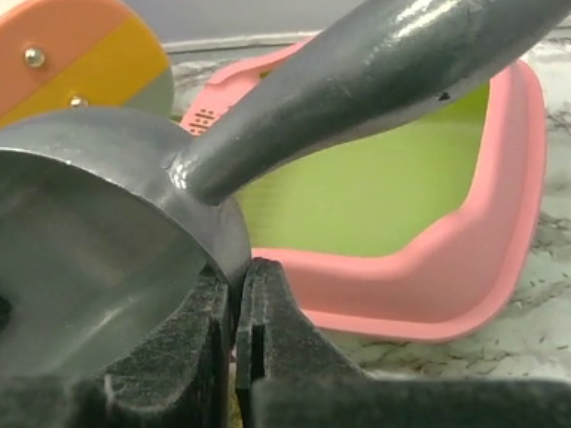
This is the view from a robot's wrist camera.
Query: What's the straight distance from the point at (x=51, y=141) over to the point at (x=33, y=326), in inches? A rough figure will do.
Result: 3 in
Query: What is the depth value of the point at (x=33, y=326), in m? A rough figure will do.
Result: 0.19 m
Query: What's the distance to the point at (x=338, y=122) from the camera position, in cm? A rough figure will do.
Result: 10 cm
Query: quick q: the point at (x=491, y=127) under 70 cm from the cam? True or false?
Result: true
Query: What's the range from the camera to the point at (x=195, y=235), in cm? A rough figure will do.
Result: 12 cm
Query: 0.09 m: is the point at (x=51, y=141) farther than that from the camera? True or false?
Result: true
